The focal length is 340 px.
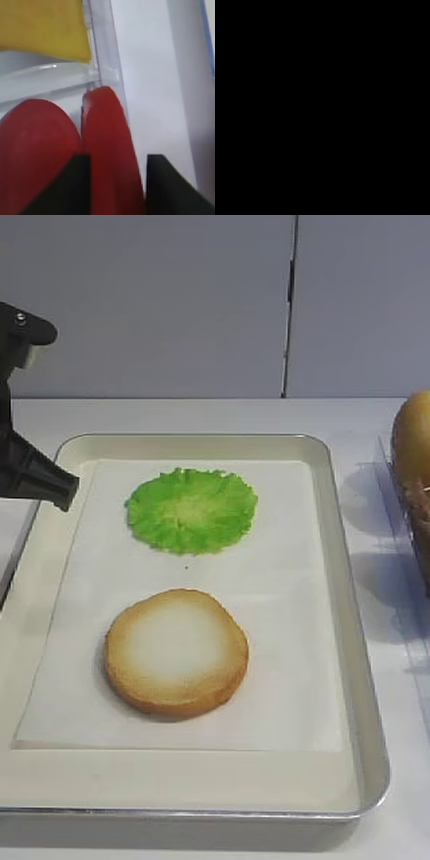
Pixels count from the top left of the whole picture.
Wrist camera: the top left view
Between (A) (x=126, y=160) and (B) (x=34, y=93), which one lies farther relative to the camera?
(B) (x=34, y=93)

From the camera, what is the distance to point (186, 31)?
0.185 meters

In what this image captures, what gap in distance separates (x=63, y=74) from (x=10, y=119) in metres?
0.074

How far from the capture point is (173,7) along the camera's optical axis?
0.188 metres

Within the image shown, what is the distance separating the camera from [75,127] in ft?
0.630

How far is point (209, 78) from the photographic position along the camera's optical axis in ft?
0.588

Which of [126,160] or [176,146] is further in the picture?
[176,146]

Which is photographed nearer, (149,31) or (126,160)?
(126,160)

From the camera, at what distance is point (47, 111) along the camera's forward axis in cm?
16.5

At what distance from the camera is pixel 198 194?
0.089m

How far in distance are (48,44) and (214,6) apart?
3.44 inches

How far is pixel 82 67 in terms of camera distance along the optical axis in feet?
0.685

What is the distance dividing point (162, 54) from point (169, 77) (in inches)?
0.54

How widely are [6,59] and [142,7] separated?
98mm

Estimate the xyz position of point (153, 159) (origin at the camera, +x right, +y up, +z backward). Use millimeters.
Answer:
(15, -17, -111)

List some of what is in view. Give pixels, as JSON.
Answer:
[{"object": "clear holder wall", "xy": [103, 53]}]

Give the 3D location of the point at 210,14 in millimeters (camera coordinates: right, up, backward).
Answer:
(54, 49, -177)

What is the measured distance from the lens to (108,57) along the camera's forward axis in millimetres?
201
